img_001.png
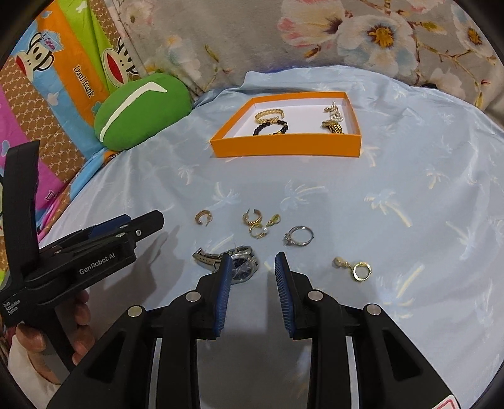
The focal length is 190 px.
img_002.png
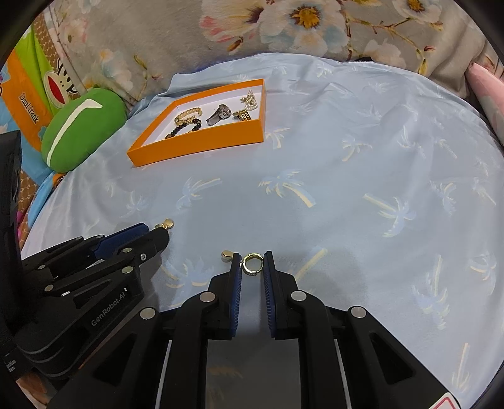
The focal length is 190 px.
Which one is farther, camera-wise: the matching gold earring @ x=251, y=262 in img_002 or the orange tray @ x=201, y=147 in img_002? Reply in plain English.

the orange tray

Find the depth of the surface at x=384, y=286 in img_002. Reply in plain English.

Roughly 98 mm.

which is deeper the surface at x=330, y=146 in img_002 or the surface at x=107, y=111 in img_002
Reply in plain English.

The surface at x=107, y=111 in img_002 is farther.

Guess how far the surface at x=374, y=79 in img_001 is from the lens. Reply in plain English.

Approximately 298 mm.

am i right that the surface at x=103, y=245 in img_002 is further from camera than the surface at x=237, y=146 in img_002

nope

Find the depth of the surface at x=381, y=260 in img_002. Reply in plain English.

About 109 mm from the camera.

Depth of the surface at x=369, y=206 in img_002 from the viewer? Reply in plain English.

It's 137 mm away.

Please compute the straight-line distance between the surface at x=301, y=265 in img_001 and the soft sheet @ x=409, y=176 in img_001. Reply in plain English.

It comes to 167 mm.

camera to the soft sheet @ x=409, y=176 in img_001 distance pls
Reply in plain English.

168 mm or so.

